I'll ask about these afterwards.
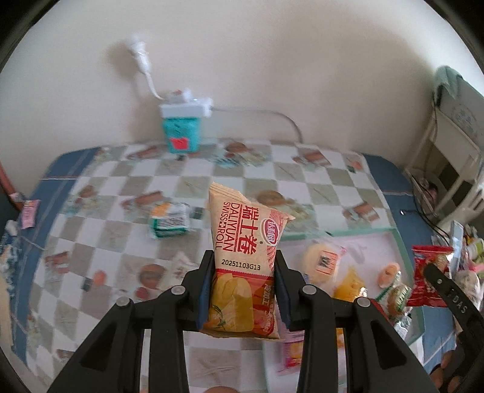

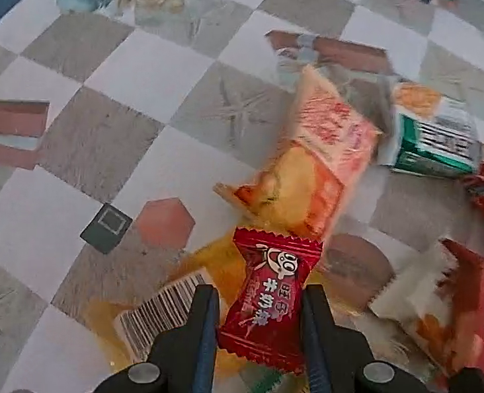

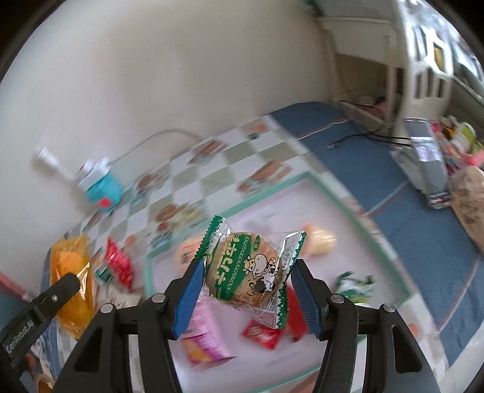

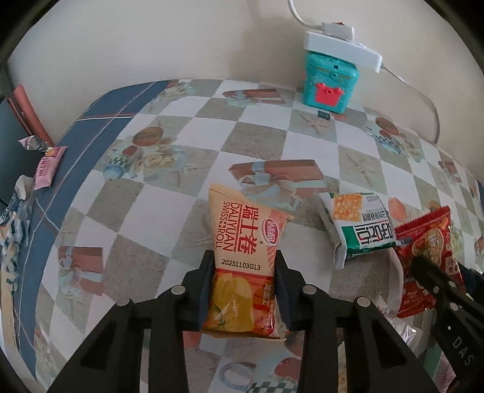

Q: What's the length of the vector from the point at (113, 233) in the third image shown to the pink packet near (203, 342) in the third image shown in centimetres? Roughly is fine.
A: 35
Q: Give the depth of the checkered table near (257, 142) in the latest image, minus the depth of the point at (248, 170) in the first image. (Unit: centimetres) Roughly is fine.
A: -19
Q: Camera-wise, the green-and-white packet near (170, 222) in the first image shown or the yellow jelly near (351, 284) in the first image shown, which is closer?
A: yellow jelly
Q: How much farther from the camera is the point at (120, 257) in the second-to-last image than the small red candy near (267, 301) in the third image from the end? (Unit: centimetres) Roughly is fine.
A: 14
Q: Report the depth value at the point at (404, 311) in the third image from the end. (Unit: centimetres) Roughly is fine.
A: 19
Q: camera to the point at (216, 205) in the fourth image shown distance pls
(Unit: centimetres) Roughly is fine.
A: 12
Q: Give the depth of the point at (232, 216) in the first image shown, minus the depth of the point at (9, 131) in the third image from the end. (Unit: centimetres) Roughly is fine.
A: -11
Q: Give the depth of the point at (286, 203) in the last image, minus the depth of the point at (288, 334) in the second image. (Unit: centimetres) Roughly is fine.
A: 5
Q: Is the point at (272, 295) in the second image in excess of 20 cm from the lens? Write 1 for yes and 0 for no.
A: 0
